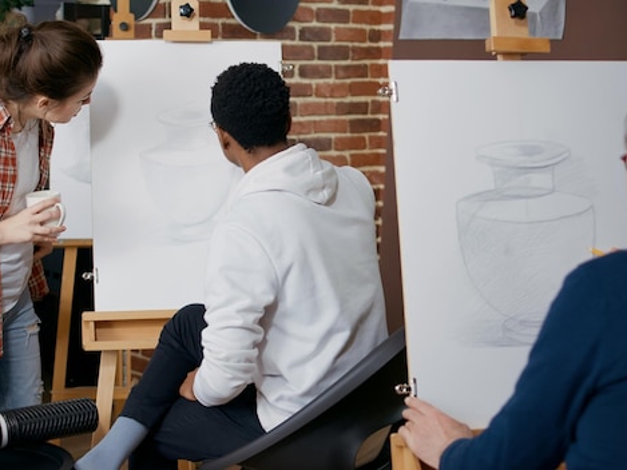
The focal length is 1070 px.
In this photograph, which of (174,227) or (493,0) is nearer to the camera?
(493,0)

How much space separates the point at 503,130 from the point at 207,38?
994mm

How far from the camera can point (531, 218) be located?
85.8 inches

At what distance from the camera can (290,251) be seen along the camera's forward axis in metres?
2.09

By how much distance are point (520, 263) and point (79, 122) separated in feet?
5.95

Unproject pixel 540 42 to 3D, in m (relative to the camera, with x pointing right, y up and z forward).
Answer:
(0.51, 0.43, 2.40)

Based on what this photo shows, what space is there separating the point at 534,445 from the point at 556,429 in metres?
0.05

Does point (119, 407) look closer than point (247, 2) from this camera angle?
Yes

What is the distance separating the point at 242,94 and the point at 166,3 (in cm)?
195

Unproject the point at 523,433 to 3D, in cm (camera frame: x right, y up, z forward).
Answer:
(29, -27, 148)

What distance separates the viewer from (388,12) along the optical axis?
4573mm

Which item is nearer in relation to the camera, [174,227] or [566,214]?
[566,214]

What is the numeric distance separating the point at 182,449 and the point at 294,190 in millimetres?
656

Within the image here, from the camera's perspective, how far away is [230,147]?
226 cm

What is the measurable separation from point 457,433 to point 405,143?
0.60 metres

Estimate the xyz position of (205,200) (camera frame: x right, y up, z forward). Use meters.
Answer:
(-0.29, 0.09, 2.84)

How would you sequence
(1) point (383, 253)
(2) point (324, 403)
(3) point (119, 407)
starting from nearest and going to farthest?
(2) point (324, 403) → (3) point (119, 407) → (1) point (383, 253)

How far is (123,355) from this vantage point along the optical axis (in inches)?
152

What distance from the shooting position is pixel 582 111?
230cm

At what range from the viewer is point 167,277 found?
282 cm

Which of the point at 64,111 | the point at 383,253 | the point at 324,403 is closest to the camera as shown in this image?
the point at 324,403

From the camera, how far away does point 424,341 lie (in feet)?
6.82

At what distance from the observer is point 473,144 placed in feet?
7.20
